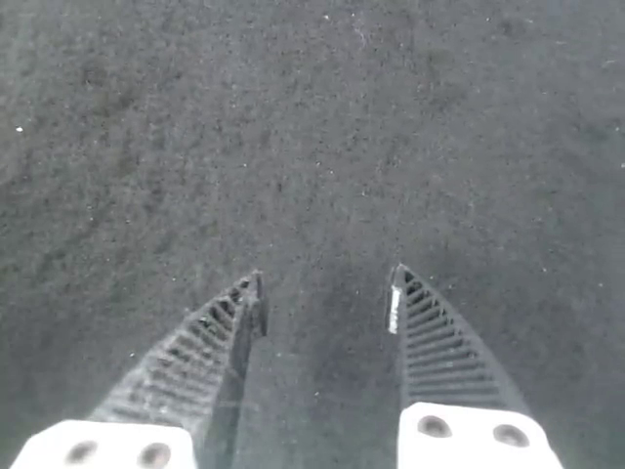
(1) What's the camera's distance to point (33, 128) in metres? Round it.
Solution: Roughly 0.17 m from the viewpoint.
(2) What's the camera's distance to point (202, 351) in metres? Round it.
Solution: Roughly 0.10 m from the viewpoint.
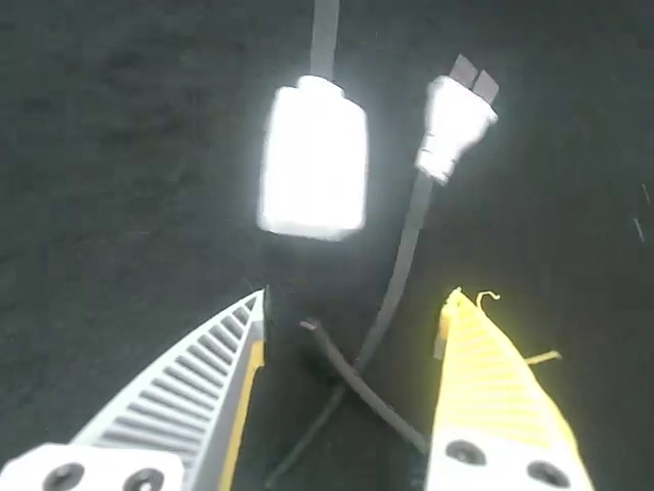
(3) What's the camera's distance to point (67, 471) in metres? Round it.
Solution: Roughly 0.07 m from the viewpoint.
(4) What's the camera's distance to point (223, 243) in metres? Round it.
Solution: Roughly 0.16 m from the viewpoint.
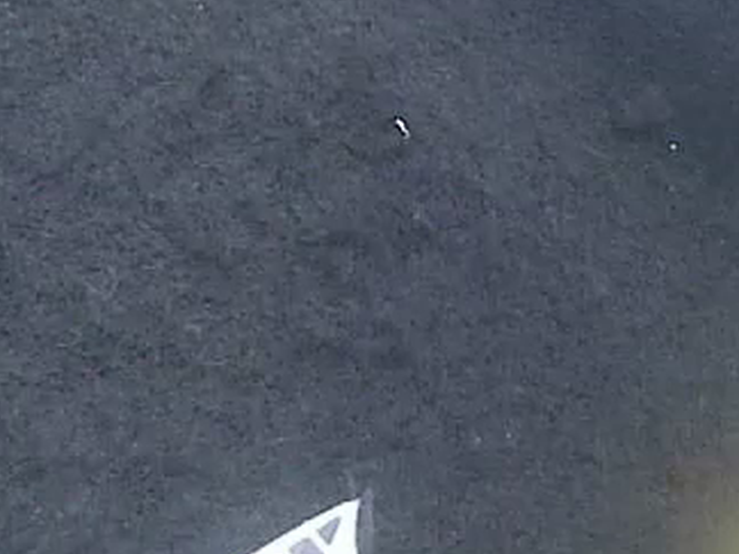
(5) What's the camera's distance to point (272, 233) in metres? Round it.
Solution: Roughly 0.23 m from the viewpoint.
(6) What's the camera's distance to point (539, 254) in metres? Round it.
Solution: Roughly 0.26 m from the viewpoint.
